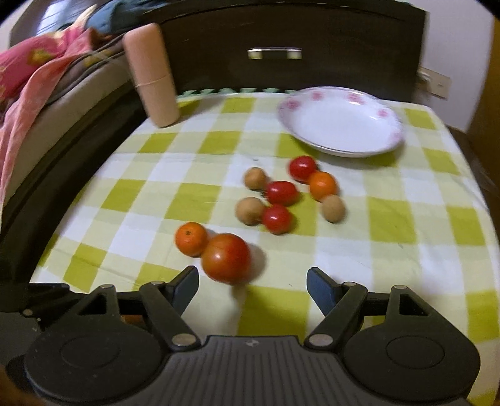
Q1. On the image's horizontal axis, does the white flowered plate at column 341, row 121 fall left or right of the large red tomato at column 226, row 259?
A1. Right.

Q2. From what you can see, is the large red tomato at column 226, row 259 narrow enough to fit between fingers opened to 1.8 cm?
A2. No.

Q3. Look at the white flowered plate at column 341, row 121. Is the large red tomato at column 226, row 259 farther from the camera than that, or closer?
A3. Closer.

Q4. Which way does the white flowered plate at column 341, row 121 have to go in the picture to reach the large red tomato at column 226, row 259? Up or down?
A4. Down.

